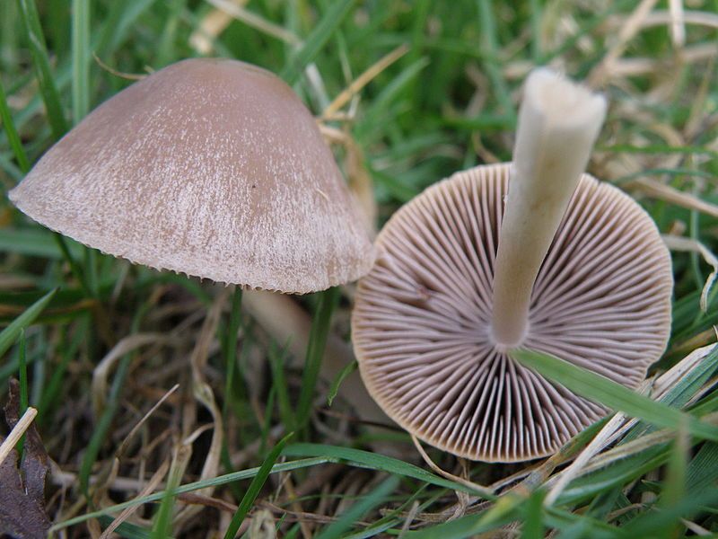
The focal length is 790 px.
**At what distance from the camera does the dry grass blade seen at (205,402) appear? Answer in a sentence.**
It's 4.0 in away.

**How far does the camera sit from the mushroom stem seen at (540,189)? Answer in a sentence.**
It's 3.0 in away.

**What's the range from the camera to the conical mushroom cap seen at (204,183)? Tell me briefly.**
Approximately 3.3 in.

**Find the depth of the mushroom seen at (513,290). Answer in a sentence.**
The depth is 3.5 in.

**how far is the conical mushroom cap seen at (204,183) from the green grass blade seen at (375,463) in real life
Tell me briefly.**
Approximately 1.4 in.

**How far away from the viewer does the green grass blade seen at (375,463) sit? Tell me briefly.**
Estimated at 3.4 in.

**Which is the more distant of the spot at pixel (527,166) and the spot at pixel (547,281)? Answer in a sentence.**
The farther one is the spot at pixel (547,281).

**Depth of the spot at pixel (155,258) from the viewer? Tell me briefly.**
Depth: 3.1 in.

